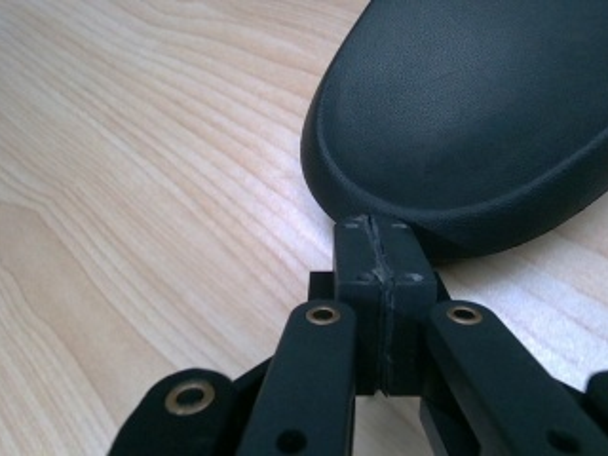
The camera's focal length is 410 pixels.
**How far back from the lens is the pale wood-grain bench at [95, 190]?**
About 17.2 centimeters from the camera.

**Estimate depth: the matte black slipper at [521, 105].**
8.5 centimeters or so.

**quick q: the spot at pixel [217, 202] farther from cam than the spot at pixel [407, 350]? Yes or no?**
Yes.

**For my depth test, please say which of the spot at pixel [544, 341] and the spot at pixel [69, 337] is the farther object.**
It would be the spot at pixel [69, 337].

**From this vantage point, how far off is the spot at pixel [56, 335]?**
It's roughly 14.8 centimeters from the lens.

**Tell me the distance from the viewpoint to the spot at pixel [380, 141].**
Looks like 9.7 centimeters.

